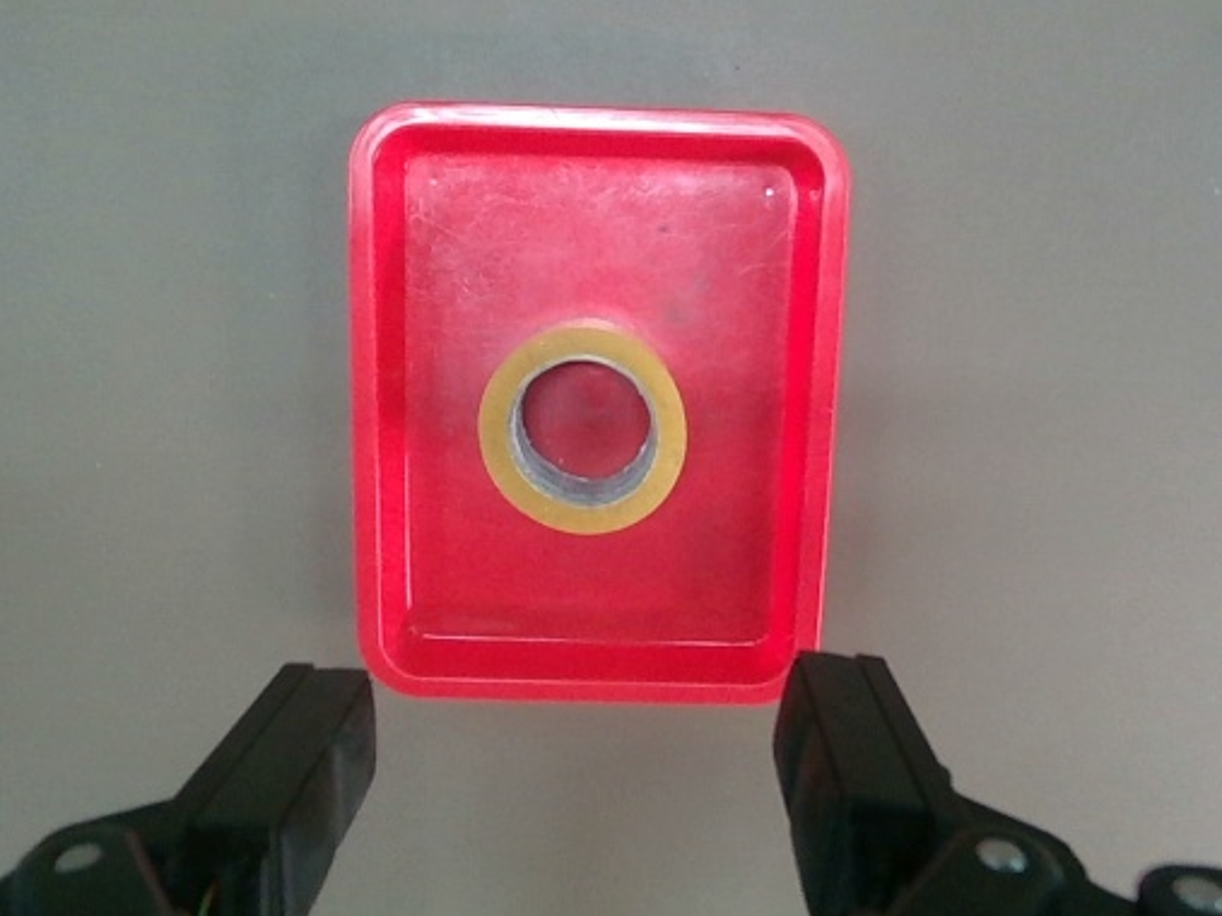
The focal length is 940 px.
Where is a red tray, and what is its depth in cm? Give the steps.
Position in the image: (444, 235)
Endpoints: (587, 699), (600, 109)
Apparent size = √((600 − 587)² + (699 − 109)²) = 590 px
True size ≈ 33.1 cm
Depth = focal length × true size / apparent size = 940 × 33.1 / 590 = 52.7 cm
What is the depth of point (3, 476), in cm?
54.4
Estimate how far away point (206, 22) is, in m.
0.503
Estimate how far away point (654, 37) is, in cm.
50.6
